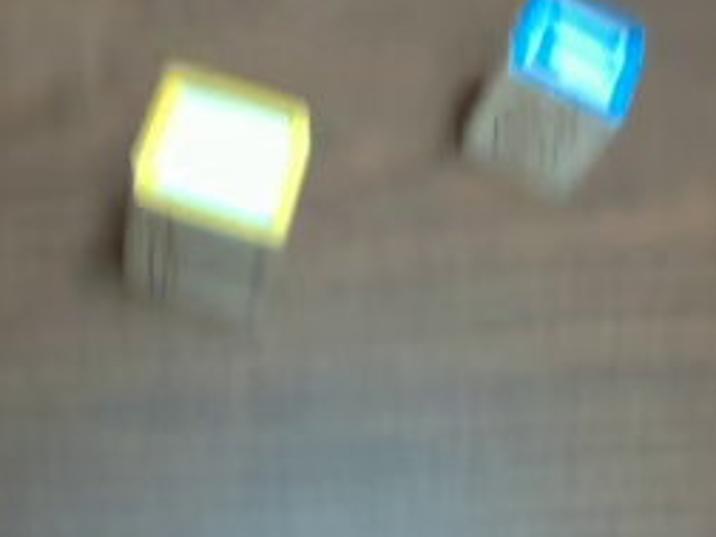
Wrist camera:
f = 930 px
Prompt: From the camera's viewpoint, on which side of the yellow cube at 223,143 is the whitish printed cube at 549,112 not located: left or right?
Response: Left.

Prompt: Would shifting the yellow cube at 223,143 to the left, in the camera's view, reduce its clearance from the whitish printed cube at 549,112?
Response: No.

